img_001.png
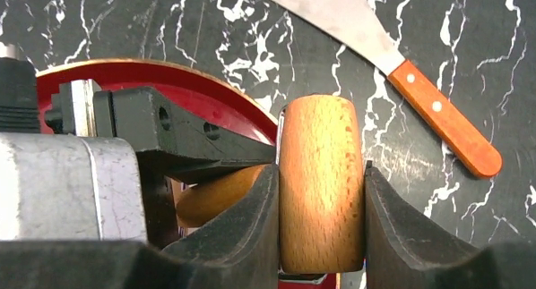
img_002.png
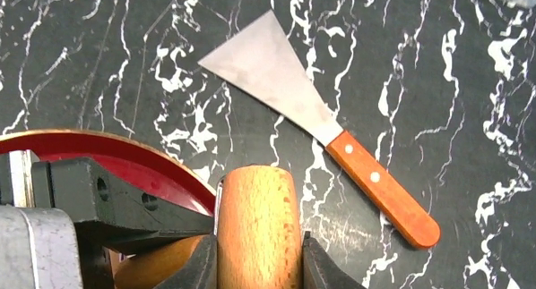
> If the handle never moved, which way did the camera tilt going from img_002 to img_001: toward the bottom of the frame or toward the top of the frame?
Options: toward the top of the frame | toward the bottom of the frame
toward the bottom of the frame
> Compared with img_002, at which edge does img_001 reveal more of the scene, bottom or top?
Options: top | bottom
bottom
